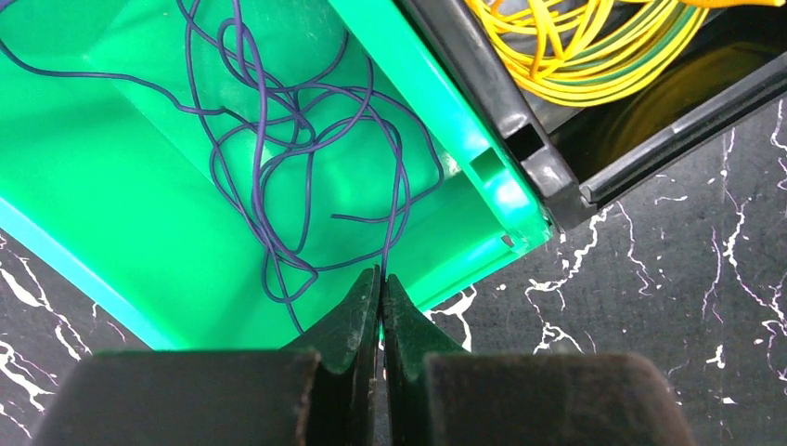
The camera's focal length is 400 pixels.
required lateral move for the green bin seen at x=111, y=186 ... left
the green bin seen at x=111, y=186 forward separation from the jaw tips along the gripper's axis ... 1.8 centimetres
